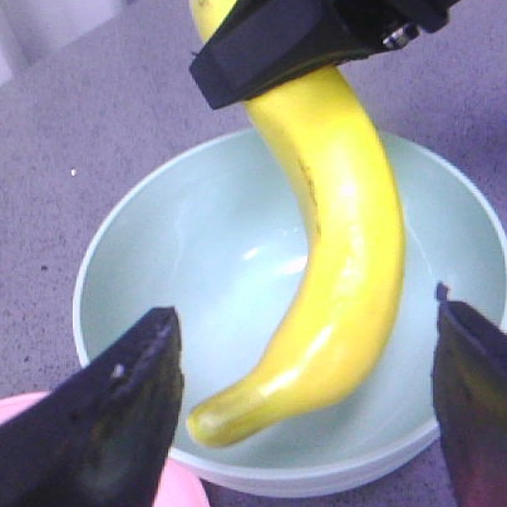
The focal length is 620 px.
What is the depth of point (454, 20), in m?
0.597
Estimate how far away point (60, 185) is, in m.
0.473
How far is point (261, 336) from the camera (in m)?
0.345
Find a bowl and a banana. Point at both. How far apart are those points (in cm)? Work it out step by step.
Bowl: pixel (205, 239), depth ≈ 35.1 cm
Banana: pixel (310, 119), depth ≈ 26.0 cm
Difference across the image ≈ 8.1 cm
Depth difference = 35.1 − 26.0 = 9.1 cm
Total distance = √(difference across the image² + depth difference²) = √(8.1² + 9.1²) = 12.2 cm
